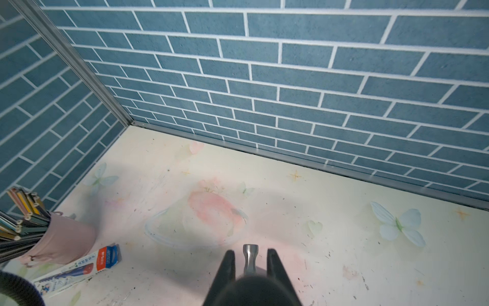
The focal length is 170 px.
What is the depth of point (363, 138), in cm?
40.5
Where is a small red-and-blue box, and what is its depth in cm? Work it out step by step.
Position in the image: (79, 265)
Edge pixels: (74, 261), (83, 280)
Size in pixels = √((83 - 74)² + (280 - 261)²) = 21 px
Real size ≈ 5.0 cm
Distance = focal length × real size / size in pixels = 170 × 5.0 / 21 = 40.5 cm
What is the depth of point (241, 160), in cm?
53.8
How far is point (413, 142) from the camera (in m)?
0.368
